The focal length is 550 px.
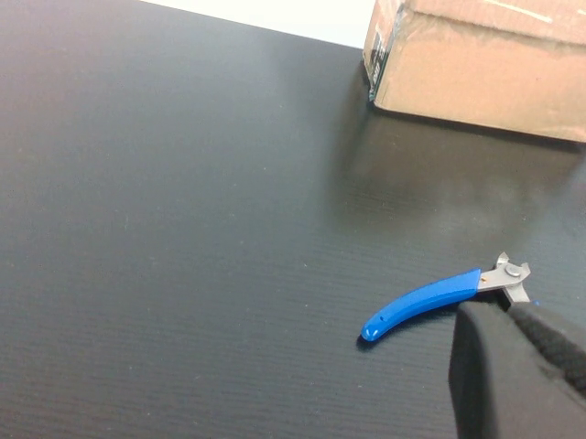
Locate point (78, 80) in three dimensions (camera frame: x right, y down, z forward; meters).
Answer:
(-0.147, -0.106, 0.390)

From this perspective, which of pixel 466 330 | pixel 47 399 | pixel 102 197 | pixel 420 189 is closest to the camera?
pixel 466 330

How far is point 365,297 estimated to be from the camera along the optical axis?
0.284 meters

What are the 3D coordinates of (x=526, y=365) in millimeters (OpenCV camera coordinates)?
(35, 20, 84)

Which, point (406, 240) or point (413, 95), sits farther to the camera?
point (413, 95)

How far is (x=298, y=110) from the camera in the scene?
41.6 cm

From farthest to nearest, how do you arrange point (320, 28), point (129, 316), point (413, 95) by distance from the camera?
point (320, 28)
point (413, 95)
point (129, 316)

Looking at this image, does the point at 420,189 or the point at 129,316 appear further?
the point at 420,189

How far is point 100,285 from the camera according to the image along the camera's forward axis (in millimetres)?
258

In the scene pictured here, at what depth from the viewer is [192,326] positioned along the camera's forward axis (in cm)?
25.0

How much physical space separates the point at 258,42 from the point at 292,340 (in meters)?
0.324

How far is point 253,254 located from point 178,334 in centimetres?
6.4

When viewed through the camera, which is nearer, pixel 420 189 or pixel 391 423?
pixel 391 423

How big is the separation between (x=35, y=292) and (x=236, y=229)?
105mm

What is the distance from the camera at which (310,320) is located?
0.266 metres

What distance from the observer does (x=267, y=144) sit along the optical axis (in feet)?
1.227

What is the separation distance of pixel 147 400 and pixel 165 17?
37.9cm

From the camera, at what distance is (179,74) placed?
42.3 cm

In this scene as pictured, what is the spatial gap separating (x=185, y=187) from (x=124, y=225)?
0.154ft

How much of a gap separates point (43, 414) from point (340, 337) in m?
0.128

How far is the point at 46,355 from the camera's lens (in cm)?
22.7

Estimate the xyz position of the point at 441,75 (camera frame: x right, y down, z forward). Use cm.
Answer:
(11.3, -11.7, 41.6)

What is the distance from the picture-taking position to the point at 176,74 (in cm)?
42.2
